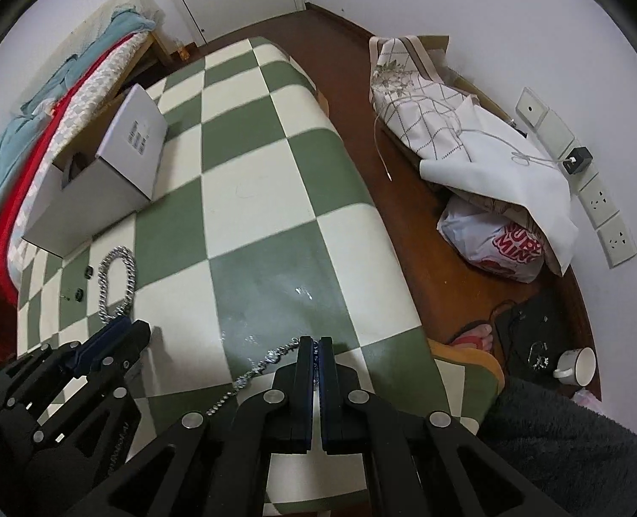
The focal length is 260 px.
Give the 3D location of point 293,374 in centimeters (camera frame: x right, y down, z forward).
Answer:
(-1.0, 4.5, 9.5)

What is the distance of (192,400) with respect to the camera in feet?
0.430

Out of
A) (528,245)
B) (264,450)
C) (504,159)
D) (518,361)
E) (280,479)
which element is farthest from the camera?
(518,361)

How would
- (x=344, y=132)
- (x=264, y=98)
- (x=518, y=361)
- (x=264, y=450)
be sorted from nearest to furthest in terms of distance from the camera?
(x=264, y=450)
(x=264, y=98)
(x=518, y=361)
(x=344, y=132)

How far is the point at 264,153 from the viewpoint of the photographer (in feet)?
0.619

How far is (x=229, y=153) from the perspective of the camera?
19.6cm

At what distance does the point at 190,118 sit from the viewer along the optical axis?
9.20 inches

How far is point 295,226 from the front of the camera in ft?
0.527

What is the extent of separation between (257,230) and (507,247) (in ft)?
1.535

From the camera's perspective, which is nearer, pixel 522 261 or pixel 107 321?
pixel 107 321

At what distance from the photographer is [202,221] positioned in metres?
0.175

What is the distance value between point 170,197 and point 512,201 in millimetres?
463

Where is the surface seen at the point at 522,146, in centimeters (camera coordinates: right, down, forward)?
(43.8, -25.2, 39.8)

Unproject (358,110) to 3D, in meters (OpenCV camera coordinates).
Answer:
(0.140, -0.526, 0.812)

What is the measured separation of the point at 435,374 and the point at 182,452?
4.81 inches

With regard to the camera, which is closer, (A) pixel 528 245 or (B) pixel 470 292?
(A) pixel 528 245

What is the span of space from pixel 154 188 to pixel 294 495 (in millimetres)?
262

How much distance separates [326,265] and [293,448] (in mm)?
101

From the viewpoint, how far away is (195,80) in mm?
276

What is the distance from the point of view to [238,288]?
15.2 cm

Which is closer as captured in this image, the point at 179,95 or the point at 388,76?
the point at 179,95

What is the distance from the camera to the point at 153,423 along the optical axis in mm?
128

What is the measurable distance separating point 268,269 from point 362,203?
0.071 metres
